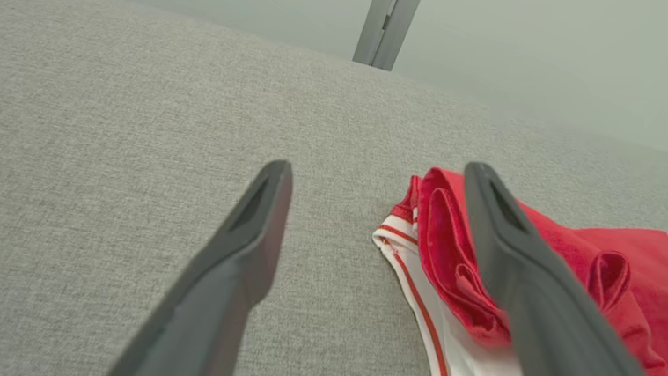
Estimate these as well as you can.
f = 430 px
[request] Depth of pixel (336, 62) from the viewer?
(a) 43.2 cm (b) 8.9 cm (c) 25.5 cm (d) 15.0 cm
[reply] a
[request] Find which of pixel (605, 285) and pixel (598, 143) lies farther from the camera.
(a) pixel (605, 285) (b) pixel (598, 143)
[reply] b
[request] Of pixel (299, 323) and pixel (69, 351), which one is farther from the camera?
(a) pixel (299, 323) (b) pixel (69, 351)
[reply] a
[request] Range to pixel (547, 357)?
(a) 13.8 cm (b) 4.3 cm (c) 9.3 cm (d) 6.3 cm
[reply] d
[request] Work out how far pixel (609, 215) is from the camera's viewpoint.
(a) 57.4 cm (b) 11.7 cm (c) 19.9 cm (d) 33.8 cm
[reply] d
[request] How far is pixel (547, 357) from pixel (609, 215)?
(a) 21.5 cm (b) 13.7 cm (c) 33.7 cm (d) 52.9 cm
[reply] c
